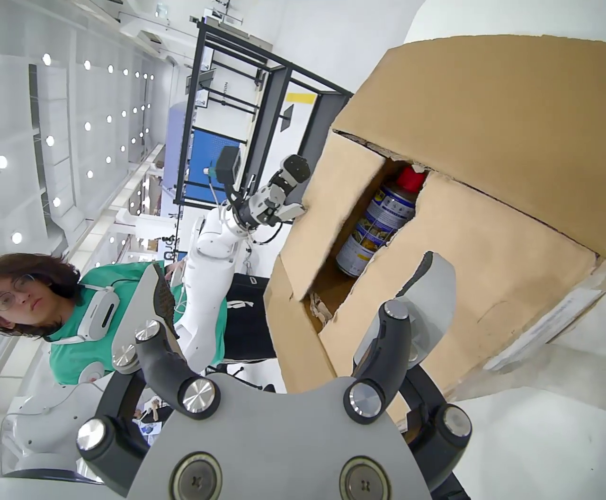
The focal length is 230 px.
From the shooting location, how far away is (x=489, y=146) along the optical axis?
5.57 inches

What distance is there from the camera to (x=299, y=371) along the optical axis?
31.4cm

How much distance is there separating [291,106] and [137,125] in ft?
13.969

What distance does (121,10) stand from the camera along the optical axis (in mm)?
3762

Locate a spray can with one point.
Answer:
[379, 223]

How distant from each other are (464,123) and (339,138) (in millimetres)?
159

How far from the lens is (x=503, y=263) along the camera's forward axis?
13.0cm

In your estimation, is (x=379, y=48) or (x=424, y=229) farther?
(x=379, y=48)

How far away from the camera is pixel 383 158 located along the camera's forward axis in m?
0.228

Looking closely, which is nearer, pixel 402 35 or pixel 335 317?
pixel 335 317

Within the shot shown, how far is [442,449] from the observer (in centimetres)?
5.8

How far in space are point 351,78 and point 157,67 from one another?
5.038 m

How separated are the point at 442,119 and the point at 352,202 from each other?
0.118 metres

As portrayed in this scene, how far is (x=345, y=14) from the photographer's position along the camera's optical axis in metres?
1.816

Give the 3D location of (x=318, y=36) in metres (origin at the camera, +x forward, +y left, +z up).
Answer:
(2.244, -0.334, 2.179)

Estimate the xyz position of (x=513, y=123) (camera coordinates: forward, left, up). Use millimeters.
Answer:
(131, -147, 78)

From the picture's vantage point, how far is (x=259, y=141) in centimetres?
137.2

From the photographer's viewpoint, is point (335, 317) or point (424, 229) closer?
point (424, 229)
